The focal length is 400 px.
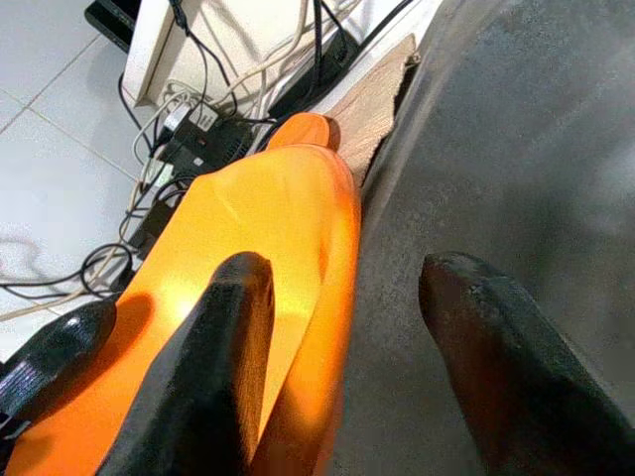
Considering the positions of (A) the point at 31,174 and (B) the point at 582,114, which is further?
(A) the point at 31,174

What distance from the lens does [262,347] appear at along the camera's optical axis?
8.1 centimetres

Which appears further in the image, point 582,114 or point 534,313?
point 582,114

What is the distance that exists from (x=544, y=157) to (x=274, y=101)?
1.171ft

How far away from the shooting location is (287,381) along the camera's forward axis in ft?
0.222

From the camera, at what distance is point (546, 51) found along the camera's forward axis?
0.241 metres

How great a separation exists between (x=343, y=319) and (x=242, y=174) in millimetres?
134

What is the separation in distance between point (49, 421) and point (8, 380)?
0.034 m

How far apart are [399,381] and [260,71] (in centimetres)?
49.0

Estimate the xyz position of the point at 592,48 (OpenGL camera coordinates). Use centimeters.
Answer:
(16.8, 11.1, -23.8)

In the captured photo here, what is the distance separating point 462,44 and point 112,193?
0.715 m

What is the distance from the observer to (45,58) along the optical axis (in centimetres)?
74.1

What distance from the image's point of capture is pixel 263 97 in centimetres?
60.6

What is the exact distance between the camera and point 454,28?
26.6 cm

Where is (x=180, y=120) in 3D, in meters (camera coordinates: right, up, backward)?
(-0.218, 0.177, -0.634)

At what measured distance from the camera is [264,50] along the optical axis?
1.752 feet

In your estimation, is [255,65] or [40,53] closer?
[255,65]

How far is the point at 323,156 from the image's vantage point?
0.141 m

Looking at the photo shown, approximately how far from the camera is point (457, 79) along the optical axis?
9.63 inches

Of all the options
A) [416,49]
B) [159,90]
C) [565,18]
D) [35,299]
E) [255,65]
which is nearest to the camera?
[565,18]

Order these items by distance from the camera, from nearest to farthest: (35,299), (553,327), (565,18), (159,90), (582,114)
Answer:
(553,327) < (565,18) < (582,114) < (35,299) < (159,90)

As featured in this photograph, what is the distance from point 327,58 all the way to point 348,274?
15.85 inches

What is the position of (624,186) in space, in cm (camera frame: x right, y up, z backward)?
(21.3, 3.0, -26.9)
